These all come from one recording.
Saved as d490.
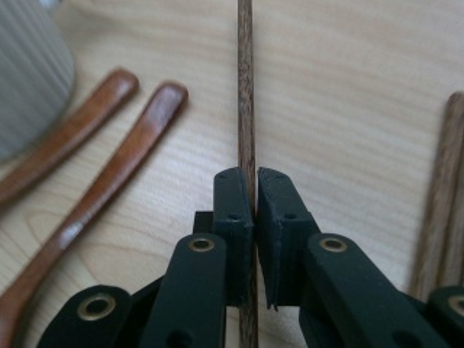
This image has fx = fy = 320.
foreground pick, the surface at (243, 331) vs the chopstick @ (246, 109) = The surface at (243, 331).
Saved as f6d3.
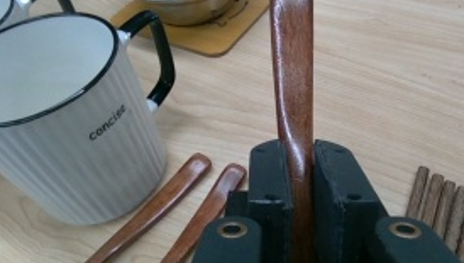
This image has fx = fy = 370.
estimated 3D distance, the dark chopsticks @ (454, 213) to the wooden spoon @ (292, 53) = 15.9 cm.
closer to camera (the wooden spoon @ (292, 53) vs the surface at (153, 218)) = The wooden spoon @ (292, 53).
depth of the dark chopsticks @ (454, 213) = 19.7 cm.
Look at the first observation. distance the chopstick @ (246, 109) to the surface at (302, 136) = 3.9 cm.
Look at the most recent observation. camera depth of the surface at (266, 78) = 30.4 cm.
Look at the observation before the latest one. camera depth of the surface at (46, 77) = 12.8 cm.
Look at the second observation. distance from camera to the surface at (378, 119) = 25.9 cm.
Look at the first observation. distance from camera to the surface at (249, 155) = 10.4 cm.
